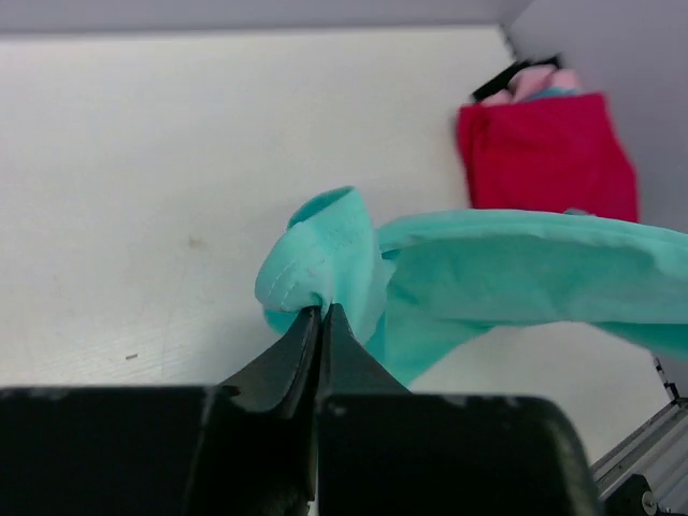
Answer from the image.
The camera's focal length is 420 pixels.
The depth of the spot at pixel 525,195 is 585 millimeters.
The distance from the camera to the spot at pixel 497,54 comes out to 744 millimeters.
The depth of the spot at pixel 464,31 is 725 millimeters.
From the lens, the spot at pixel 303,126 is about 546 millimeters away.
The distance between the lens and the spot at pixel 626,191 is 606 millimeters.
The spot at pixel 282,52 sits 564 millimeters from the camera.
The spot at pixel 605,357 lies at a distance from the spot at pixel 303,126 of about 569 millimeters.
